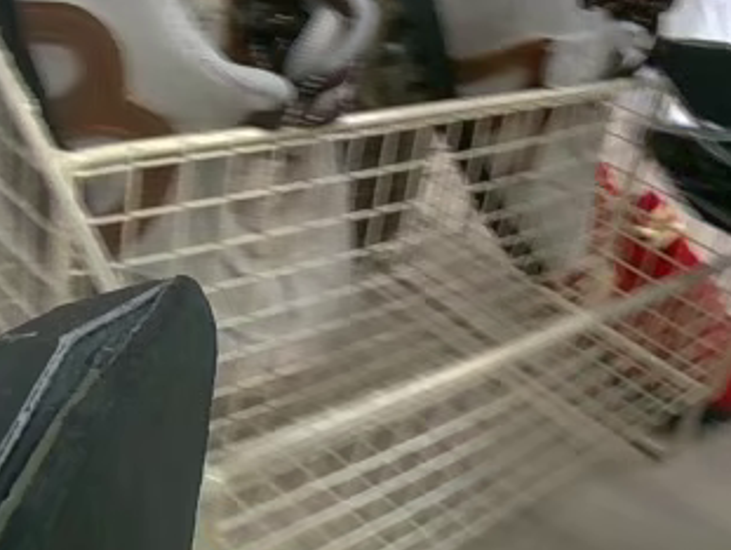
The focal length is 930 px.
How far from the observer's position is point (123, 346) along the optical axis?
2.98 inches

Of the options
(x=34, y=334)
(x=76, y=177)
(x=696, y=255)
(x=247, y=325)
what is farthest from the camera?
(x=696, y=255)

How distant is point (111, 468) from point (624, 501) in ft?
0.965

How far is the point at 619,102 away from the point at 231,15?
0.155m

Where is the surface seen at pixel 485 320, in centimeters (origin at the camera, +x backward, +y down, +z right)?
(-41.8, 2.0, 5.5)

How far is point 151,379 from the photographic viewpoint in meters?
0.081

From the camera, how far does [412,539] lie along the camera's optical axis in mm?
298

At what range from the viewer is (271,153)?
23.6 cm

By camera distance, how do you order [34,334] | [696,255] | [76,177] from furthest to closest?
[696,255] > [76,177] > [34,334]

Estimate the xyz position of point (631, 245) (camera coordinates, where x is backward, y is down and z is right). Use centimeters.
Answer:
(-41.7, -1.4, 12.2)

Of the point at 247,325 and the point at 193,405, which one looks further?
the point at 247,325

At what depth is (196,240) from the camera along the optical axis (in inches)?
9.31

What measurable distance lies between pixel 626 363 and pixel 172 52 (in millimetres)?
258

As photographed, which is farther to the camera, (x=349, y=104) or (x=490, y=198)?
(x=490, y=198)

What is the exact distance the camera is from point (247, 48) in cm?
22.6

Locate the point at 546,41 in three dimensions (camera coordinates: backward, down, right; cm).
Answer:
(-27.2, -7.0, 5.4)

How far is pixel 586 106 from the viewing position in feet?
0.994

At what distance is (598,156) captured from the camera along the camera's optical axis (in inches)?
12.74

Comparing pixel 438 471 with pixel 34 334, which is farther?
pixel 438 471

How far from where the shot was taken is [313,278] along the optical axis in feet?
0.915

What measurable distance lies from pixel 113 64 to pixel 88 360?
5.54 inches

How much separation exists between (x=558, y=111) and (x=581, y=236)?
5.9 centimetres

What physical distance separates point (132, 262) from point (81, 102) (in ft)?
0.132
